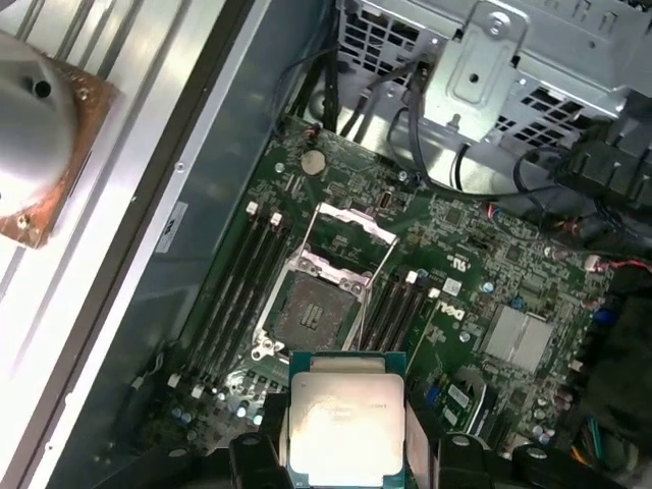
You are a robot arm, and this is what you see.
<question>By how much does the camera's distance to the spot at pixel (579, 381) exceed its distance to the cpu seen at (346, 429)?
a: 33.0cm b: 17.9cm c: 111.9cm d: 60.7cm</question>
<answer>b: 17.9cm</answer>
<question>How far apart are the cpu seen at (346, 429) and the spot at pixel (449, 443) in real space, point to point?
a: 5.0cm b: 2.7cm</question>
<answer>a: 5.0cm</answer>
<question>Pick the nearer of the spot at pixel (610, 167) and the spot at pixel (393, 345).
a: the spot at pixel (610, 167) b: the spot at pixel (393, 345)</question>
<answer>a: the spot at pixel (610, 167)</answer>
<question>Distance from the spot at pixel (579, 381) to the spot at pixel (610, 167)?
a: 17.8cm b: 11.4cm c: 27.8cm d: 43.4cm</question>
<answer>a: 17.8cm</answer>
